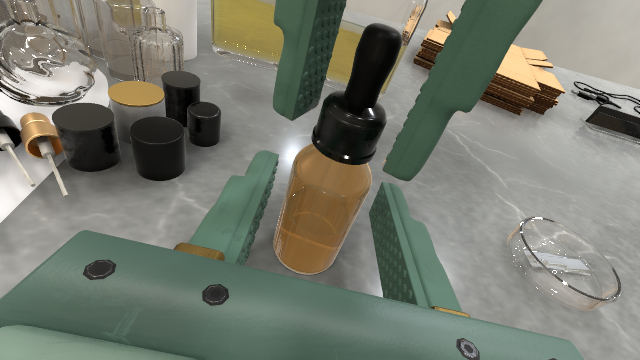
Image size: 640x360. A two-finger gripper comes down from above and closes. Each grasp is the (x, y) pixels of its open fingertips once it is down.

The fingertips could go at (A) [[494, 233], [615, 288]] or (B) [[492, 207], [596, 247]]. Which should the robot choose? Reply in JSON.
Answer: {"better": "A", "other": "slips"}

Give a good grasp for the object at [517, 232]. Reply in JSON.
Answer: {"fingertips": [[499, 219], [620, 326]]}

